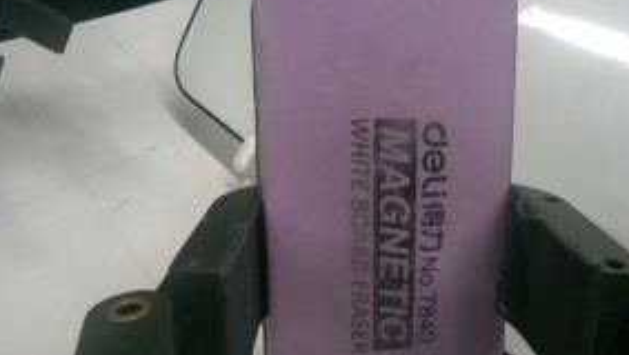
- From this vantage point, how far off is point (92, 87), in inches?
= 16.1
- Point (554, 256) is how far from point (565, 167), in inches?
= 4.7
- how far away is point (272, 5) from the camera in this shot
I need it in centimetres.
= 8.6
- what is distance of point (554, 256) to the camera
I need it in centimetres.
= 7.7
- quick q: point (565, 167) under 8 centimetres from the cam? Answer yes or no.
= No.
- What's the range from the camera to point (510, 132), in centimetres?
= 9.1
